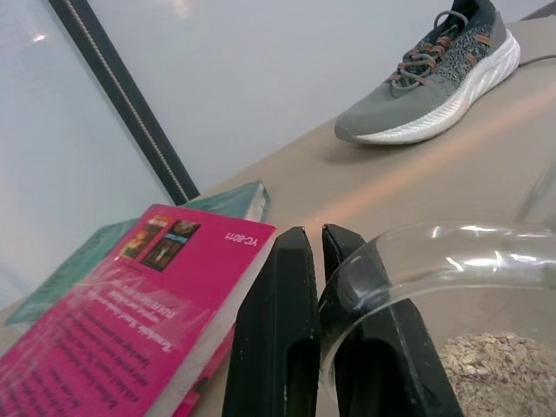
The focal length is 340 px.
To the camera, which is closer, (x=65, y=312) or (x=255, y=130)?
(x=65, y=312)

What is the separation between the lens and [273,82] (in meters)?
0.696

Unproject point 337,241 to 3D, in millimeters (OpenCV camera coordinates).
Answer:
(14, 8, 87)

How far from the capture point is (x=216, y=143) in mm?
688

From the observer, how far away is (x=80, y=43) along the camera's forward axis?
1.879 feet

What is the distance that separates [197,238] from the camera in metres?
0.249

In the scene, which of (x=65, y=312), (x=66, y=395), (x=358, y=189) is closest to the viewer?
(x=66, y=395)

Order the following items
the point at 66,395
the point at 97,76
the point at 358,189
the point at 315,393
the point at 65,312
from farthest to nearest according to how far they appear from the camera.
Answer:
1. the point at 97,76
2. the point at 358,189
3. the point at 65,312
4. the point at 66,395
5. the point at 315,393

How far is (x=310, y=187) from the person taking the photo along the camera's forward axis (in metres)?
0.387

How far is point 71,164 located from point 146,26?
274 millimetres

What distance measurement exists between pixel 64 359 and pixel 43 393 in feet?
0.067

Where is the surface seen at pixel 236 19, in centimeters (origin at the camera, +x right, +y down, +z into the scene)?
(-7.9, -35.2, 63.6)

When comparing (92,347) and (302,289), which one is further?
(92,347)

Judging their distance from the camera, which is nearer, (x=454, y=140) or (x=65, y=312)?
(x=65, y=312)

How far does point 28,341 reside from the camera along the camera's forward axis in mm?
243

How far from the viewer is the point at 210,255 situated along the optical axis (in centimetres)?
22.8

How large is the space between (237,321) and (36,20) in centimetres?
69.1

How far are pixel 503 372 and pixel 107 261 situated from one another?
274 millimetres

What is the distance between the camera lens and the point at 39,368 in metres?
0.215

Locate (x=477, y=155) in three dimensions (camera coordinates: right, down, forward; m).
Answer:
(0.178, -0.049, 0.309)

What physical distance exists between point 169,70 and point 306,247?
0.635 metres

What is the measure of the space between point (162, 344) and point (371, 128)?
29.0cm

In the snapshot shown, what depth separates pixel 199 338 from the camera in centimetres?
18.2
